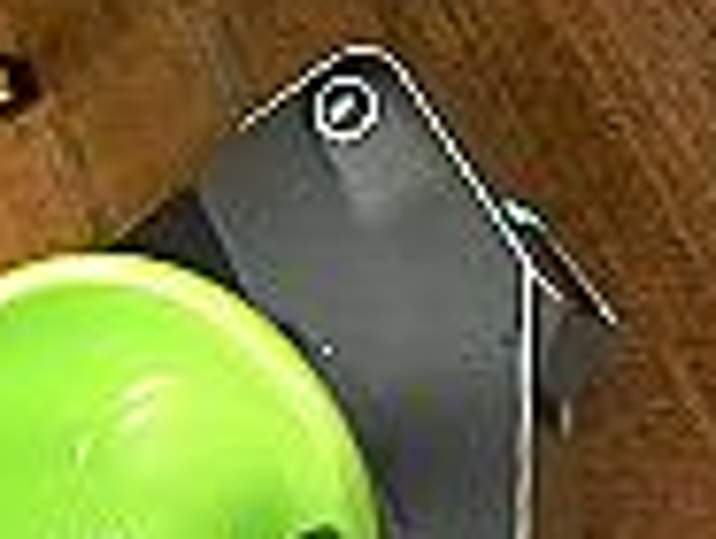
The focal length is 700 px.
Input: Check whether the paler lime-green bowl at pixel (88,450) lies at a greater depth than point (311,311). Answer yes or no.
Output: no
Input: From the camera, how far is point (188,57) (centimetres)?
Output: 97 centimetres
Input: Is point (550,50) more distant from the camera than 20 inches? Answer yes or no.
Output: yes
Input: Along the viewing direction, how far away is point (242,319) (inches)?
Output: 5 inches
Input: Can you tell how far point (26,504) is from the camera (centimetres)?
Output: 15 centimetres
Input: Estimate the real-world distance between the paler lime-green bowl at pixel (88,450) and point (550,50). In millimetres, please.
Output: 770 millimetres
